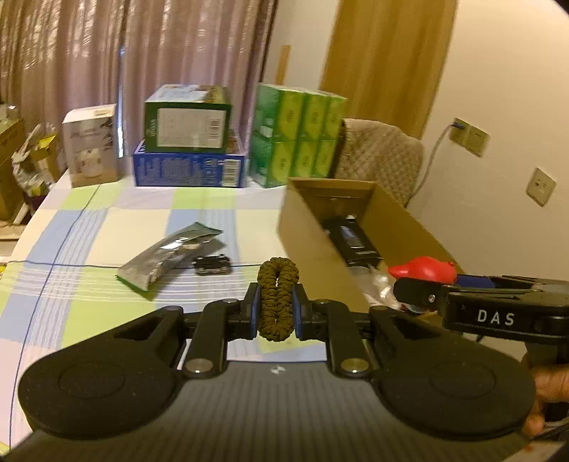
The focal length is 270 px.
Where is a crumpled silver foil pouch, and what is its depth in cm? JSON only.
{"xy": [167, 258], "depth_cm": 38.6}
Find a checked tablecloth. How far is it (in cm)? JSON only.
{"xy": [107, 227], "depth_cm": 46.6}
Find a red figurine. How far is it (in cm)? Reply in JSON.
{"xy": [425, 270], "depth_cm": 17.2}
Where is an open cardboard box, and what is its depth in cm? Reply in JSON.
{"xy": [306, 227], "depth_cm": 41.8}
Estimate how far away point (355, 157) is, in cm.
86.7
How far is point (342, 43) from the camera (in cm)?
66.8
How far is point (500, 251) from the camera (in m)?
0.637
